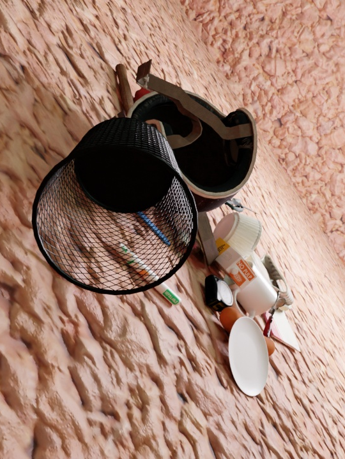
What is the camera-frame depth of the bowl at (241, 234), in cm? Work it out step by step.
Opposite edges: (214, 233), (261, 233)
Real size parallel to the image plane ≈ 10.2 cm
Size in pixels = 261 - 214 = 47 px
Focal length ≈ 590 px
Depth = focal length · real size / size in pixels = 590 · 10.2 / 47 = 128.0 cm
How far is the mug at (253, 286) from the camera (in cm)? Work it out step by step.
Opposite edges: (239, 260), (265, 312)
Real size parallel to the image plane ≈ 11.8 cm
Size in pixels = √((265 - 239)² + (312 - 260)²) = 58 px
Depth = focal length · real size / size in pixels = 590 · 11.8 / 58 = 120.0 cm
